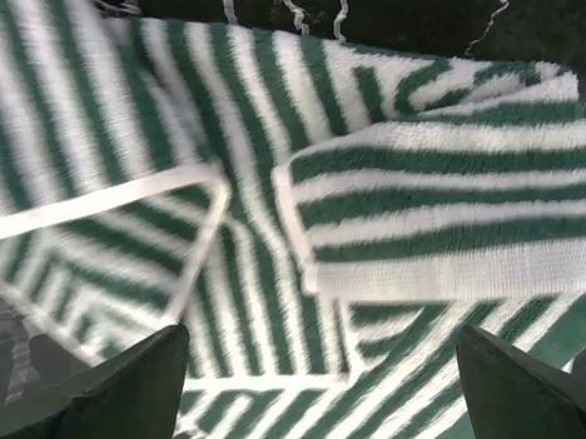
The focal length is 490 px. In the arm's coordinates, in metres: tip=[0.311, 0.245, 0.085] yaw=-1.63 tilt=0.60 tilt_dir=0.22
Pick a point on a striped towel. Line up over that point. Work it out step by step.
Striped towel: at (323, 204)
Where the gripper would land: (336, 308)
Error right in the picture ≈ -0.004 m
Error up in the picture ≈ 0.037 m
Picture right, in the arm's axes = (cos(yaw), sin(yaw)) = (cos(-1.63), sin(-1.63)) = (-0.059, -0.998)
Picture up, in the arm's axes = (-sin(yaw), cos(yaw)) = (0.998, -0.059)
Move = error right × picture right + error up × picture up = -0.004 × (-0.059, -0.998) + 0.037 × (0.998, -0.059) = (0.037, 0.002) m
Target = tip + move = (0.311, 0.245) + (0.037, 0.002) = (0.348, 0.247) m
Distance to move = √(0.037² + 0.002²) = 0.037 m
Lined up before the move (within 0.02 m)? 0.037 ≥ 0.02, so no
